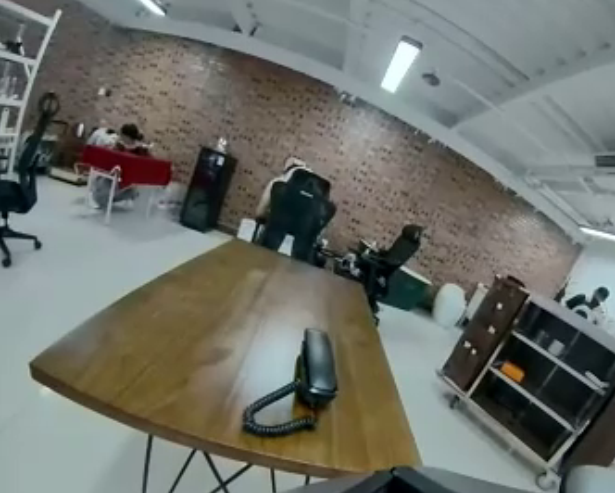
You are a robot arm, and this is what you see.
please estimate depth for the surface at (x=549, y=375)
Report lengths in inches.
around 50in
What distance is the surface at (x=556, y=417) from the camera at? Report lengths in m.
around 0.95m
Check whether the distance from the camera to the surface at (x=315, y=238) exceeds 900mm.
yes
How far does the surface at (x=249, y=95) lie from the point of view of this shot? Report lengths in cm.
around 366cm
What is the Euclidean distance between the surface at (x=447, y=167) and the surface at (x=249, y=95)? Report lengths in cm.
around 273cm
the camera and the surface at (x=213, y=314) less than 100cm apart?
yes
